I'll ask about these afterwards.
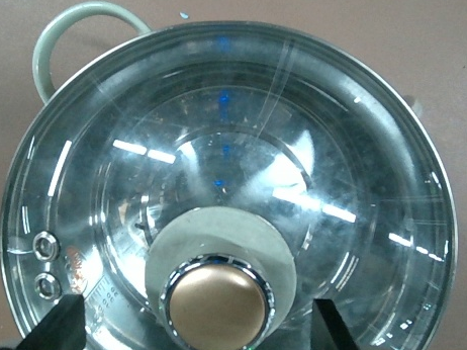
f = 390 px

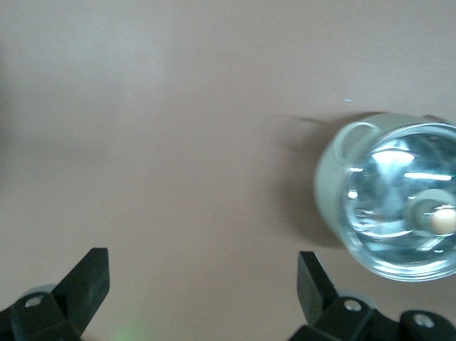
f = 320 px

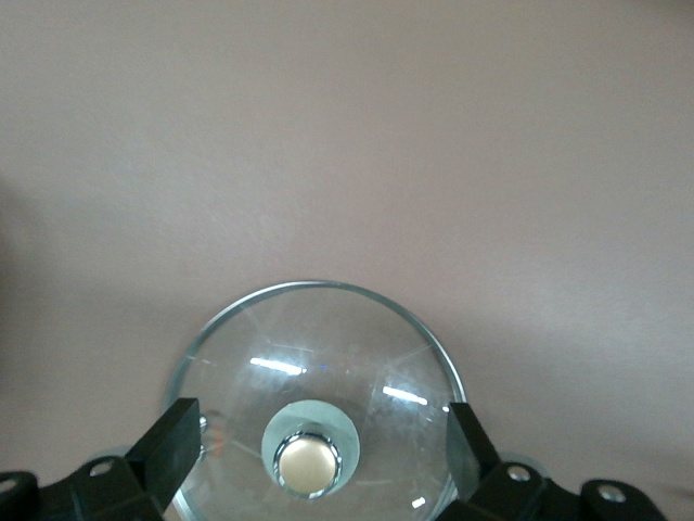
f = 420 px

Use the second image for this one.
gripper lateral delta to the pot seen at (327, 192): 17.4 cm to the right
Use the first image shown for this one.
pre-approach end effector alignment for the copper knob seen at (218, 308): 0.9 cm to the right; 1.2 cm up
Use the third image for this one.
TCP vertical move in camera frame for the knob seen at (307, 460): down
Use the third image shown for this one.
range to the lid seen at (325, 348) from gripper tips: 17.1 cm
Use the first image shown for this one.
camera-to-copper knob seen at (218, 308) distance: 14.8 cm
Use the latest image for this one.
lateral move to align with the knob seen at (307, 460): 1.8 cm to the left
